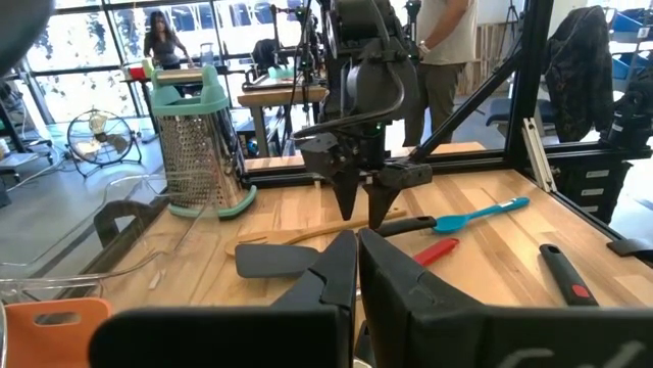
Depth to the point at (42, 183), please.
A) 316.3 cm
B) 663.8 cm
A
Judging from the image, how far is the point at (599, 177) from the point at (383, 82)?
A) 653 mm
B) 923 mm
A
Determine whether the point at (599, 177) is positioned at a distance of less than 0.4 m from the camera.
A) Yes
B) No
B
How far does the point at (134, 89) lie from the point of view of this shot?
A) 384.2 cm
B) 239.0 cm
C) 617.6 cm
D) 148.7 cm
A
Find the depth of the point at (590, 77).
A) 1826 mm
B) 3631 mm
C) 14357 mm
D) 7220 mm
A
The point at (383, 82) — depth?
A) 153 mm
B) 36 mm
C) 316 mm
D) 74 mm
C
